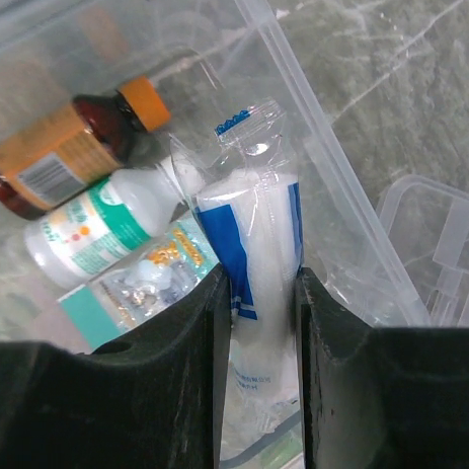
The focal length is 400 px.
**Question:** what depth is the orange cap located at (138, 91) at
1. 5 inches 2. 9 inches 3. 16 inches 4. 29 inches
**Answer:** 2. 9 inches

